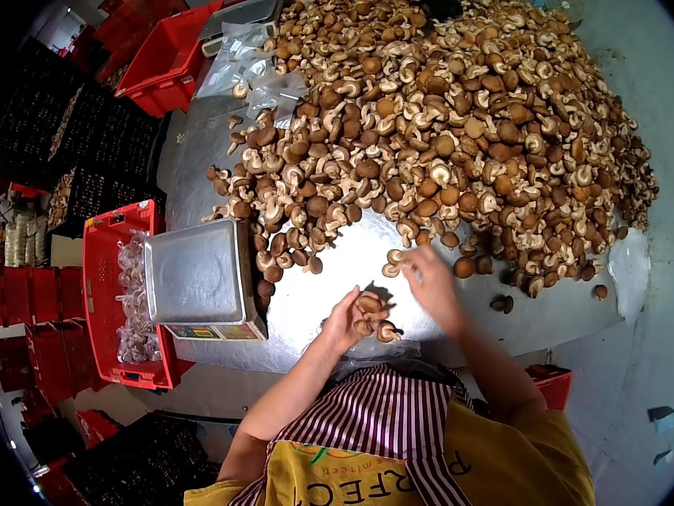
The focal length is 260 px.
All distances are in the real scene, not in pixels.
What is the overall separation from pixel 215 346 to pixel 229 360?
59 mm

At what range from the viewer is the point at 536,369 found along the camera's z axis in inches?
46.02

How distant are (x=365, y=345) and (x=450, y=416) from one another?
31.8 cm

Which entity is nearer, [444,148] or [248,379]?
[444,148]

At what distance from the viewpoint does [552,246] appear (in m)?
0.500

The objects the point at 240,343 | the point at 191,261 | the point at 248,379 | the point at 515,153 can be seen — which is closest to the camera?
the point at 515,153

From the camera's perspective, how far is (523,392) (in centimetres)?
27.9

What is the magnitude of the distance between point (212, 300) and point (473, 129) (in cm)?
69.7

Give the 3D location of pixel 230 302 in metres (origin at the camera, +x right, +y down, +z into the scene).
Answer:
(-0.247, 0.113, 0.559)

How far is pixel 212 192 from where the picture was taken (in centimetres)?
69.8

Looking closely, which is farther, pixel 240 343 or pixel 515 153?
pixel 240 343

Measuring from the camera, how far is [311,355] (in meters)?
0.448

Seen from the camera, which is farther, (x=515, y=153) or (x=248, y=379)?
(x=248, y=379)

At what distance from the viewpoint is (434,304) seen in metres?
0.406

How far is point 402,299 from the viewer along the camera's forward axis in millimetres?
594

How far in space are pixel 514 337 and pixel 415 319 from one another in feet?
0.958

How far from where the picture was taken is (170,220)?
0.719 m

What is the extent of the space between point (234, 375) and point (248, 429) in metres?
1.349

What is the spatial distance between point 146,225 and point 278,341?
0.724 meters

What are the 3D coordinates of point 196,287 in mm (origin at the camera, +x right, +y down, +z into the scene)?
(-351, 85, 575)

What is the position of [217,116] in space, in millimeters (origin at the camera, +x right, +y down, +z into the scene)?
(-412, -460, 725)

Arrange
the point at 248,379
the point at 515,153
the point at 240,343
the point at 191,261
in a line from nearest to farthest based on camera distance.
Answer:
1. the point at 515,153
2. the point at 191,261
3. the point at 240,343
4. the point at 248,379

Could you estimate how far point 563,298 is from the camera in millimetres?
544
